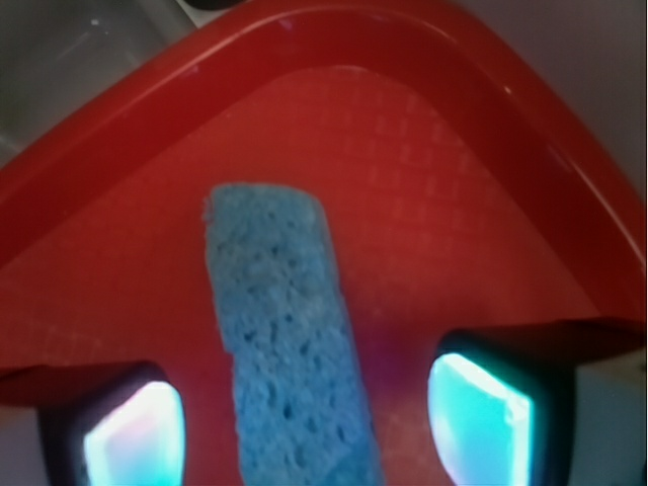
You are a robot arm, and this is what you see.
Q1. How much distance separates the camera from the spot at pixel [184, 110]? I need it in millimeters. Tell me briefly.
A1. Looks like 99 millimeters.

Q2. How far does the camera sit from the spot at pixel [126, 265]? I need it in millimeters. Tell me briefly.
A2. 96 millimeters or so.

Q3. How far is the spot at pixel [303, 79] from where the picture was taken? I need it in millimeters. Tell me briefly.
A3. Maybe 106 millimeters.

Q4. Does the spot at pixel [112, 31] appear closer to the camera than the spot at pixel [293, 320] in this picture? Reply YES or NO.
A4. NO.

Q5. What's the depth to the spot at pixel [203, 96]? I need it in millimeters. Answer in a sentence.
A5. It's about 99 millimeters away.

Q6. Looking at this photo, what's the depth of the spot at pixel [248, 333]? I need it in millimeters. Tell me briefly.
A6. Close to 72 millimeters.

